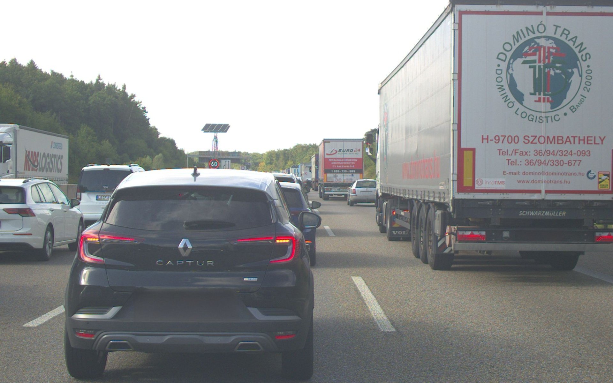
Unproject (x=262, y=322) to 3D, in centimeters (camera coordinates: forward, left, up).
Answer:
(730, 28, -89)

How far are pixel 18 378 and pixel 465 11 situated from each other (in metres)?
8.86

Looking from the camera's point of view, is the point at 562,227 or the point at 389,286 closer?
the point at 389,286

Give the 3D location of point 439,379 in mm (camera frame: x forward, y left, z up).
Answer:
(8278, -1022, -1443)

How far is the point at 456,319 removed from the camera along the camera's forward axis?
465 inches

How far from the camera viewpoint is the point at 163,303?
7.32m

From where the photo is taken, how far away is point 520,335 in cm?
1067

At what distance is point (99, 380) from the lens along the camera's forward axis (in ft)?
25.3

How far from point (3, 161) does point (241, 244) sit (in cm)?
5201

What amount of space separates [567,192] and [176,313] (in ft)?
28.8

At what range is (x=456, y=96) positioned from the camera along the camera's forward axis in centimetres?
1500

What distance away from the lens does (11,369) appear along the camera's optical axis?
847 cm

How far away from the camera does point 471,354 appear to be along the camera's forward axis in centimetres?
939

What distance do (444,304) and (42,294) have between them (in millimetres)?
5057

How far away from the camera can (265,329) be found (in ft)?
23.9

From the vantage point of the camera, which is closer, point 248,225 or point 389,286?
point 248,225

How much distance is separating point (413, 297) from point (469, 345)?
4.08m

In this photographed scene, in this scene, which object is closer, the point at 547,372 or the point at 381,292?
the point at 547,372

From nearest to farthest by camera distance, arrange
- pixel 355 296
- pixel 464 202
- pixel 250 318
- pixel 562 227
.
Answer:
pixel 250 318, pixel 355 296, pixel 464 202, pixel 562 227

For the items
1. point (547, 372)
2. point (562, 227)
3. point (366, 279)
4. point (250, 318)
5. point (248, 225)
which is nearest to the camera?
point (250, 318)

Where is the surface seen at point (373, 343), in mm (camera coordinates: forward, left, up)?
(9937, -622, -1405)

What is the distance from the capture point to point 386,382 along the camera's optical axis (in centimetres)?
811

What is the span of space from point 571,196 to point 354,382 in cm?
769
